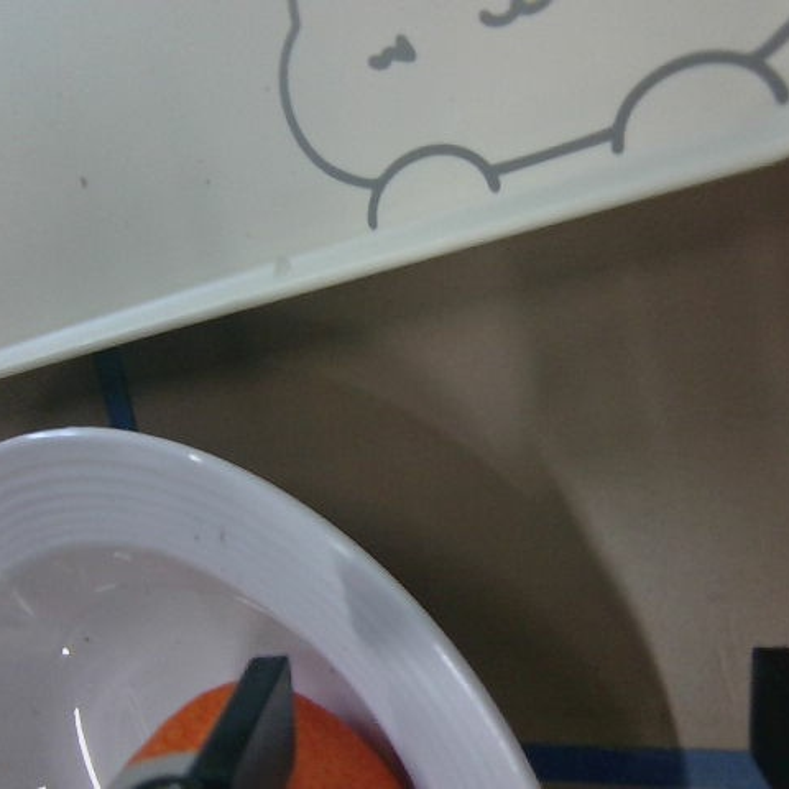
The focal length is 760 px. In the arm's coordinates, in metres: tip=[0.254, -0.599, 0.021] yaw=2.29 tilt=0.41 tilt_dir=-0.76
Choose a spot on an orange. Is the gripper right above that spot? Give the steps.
Orange: at (334, 756)
Going straight down, the gripper lands at: (518, 674)
Error right in the image ≈ -0.036 m
Error up in the image ≈ -0.018 m
Image right, in the arm's axes = (cos(yaw), sin(yaw)) = (cos(2.29), sin(2.29)) = (-0.659, 0.752)
Image up, in the arm's axes = (-sin(yaw), cos(yaw)) = (-0.752, -0.659)
Move = error right × image right + error up × image up = -0.036 × (-0.659, 0.752) + (-0.018) × (-0.752, -0.659) = (0.037, -0.015) m
Target = tip + move = (0.254, -0.599) + (0.037, -0.015) = (0.291, -0.614) m
Distance to move = √(0.037² + (-0.015)²) = 0.040 m
Lined up (within 0.02 m)? 0.040 ≥ 0.02, so no
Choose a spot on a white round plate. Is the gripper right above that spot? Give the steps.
White round plate: at (115, 567)
Going straight down, the gripper lands at: (518, 674)
Error right in the image ≈ -0.108 m
Error up in the image ≈ 0.010 m
Image right, in the arm's axes = (cos(yaw), sin(yaw)) = (cos(2.29), sin(2.29)) = (-0.659, 0.752)
Image up, in the arm's axes = (-sin(yaw), cos(yaw)) = (-0.752, -0.659)
Move = error right × image right + error up × image up = -0.108 × (-0.659, 0.752) + 0.010 × (-0.752, -0.659) = (0.064, -0.088) m
Target = tip + move = (0.254, -0.599) + (0.064, -0.088) = (0.318, -0.687) m
Distance to move = √(0.064² + (-0.088)²) = 0.109 m
Lined up (within 0.02 m)? 0.109 ≥ 0.02, so no
